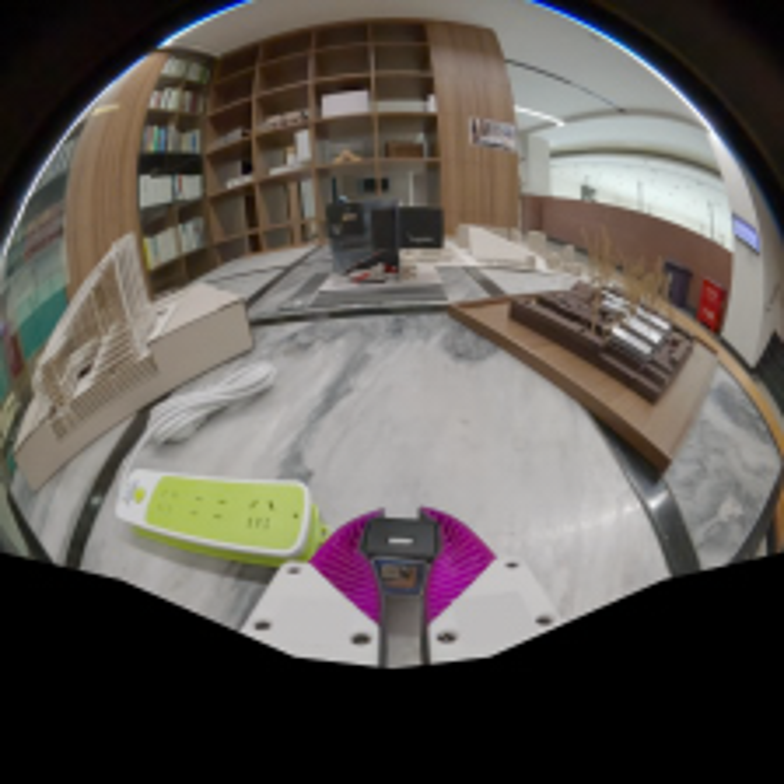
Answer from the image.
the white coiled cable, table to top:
3.6 cm
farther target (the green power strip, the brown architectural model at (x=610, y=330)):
The brown architectural model
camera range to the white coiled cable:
27.8 cm
